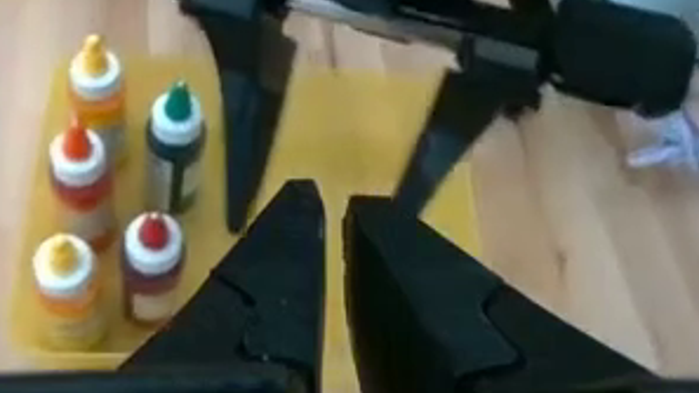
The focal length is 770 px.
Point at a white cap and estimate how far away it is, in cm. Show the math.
Location: (60, 285)
Edges: (34, 265), (95, 265)
Span in pixels = 95 - 34 = 61 px
Physical span ≈ 2.8 cm
Distance = focal length * physical span / span in pixels = 770 * 2.8 / 61 = 35.3 cm
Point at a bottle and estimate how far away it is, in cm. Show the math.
Location: (154, 234)
Edges: (123, 268), (182, 268)
Span in pixels = 182 - 123 = 59 px
Physical span ≈ 2.9 cm
Distance = focal length * physical span / span in pixels = 770 * 2.9 / 59 = 37.8 cm
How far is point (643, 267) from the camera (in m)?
0.515
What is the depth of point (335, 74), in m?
0.567
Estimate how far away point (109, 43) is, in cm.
55.5
